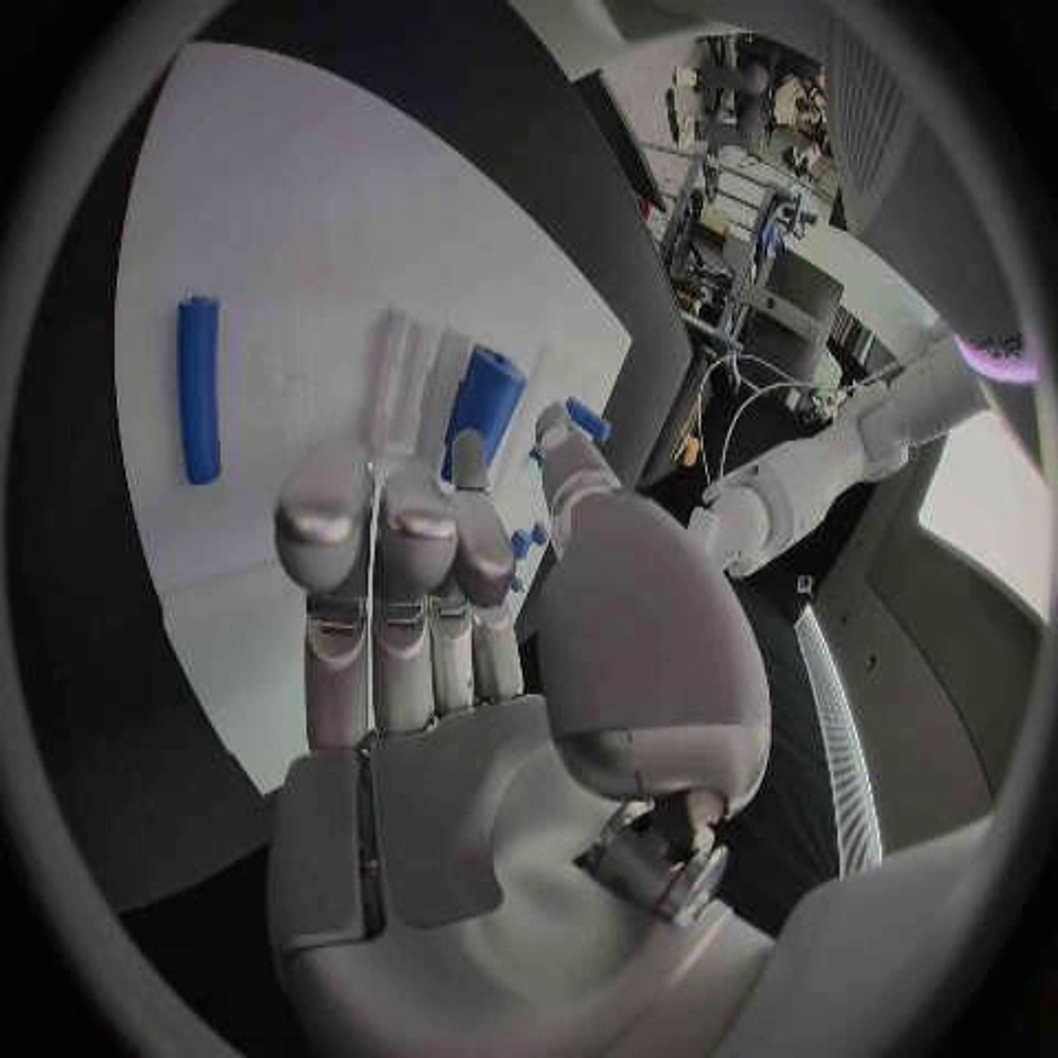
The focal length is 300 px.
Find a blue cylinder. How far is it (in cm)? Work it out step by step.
Location: (490, 391)
Edge pixels: (453, 408), (505, 428)
Size in pixels = √((505 − 453)² + (428 − 408)²) = 56 px
Actual size ≈ 2.9 cm
Depth = focal length × actual size ÷ size in pixels = 300 × 2.9 ÷ 56 = 15.5 cm
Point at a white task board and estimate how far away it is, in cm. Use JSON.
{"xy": [406, 221], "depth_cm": 9.2}
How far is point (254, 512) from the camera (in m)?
0.102
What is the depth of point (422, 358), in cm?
13.4
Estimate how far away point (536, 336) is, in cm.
18.7
